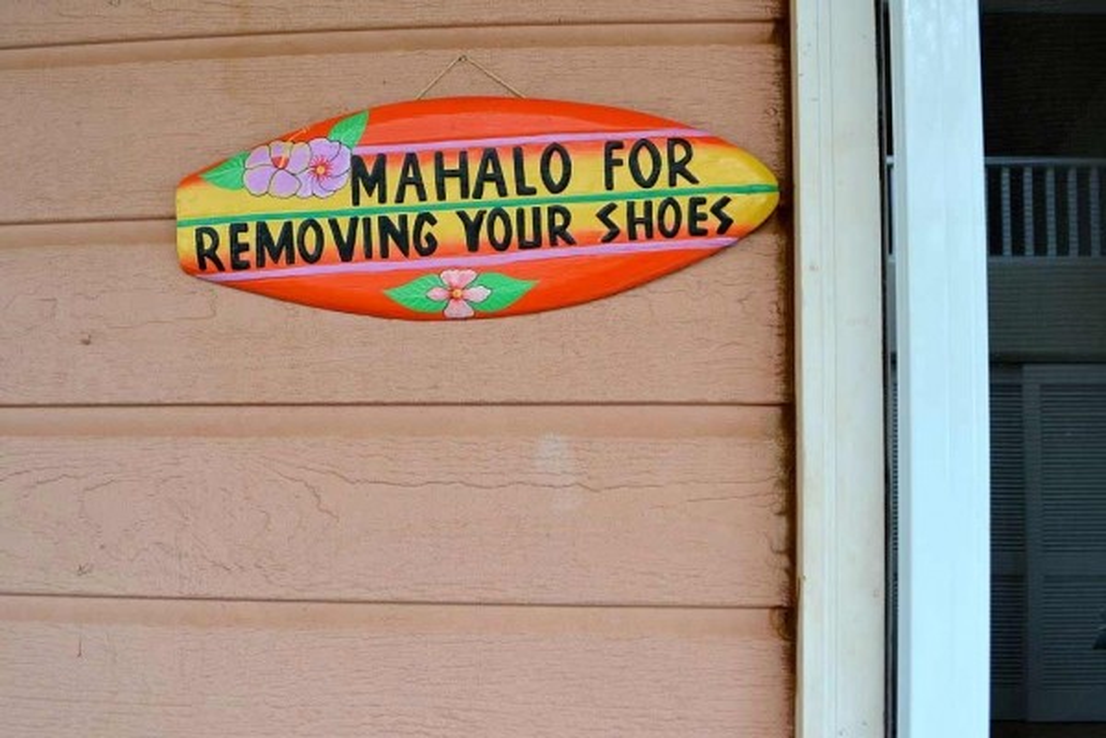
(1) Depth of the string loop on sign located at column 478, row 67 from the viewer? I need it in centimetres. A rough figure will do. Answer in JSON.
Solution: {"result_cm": 137}
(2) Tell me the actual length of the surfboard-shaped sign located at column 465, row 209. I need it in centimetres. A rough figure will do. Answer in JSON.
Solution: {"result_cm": 52}
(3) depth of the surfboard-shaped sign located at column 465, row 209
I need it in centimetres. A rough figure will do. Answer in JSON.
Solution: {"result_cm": 135}
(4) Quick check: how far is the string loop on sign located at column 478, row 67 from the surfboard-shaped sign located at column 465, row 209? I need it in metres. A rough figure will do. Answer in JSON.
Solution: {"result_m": 0.13}
